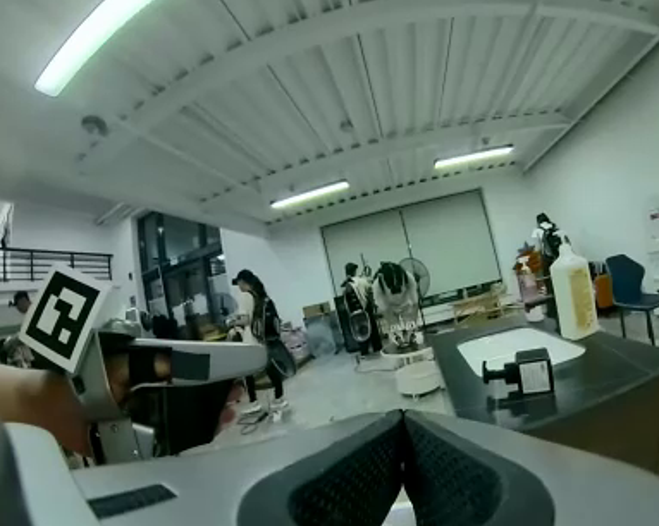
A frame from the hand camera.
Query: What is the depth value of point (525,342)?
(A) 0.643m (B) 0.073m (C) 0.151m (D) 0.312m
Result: (A) 0.643m
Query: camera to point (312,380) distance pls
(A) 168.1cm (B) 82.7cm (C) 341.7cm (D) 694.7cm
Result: (C) 341.7cm
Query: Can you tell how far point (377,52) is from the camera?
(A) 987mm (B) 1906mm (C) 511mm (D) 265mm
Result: (B) 1906mm
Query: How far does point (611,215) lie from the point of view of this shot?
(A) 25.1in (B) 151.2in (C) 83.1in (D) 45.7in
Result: (C) 83.1in
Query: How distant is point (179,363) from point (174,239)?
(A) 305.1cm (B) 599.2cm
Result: (B) 599.2cm
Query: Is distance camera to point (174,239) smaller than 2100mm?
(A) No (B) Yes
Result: (A) No
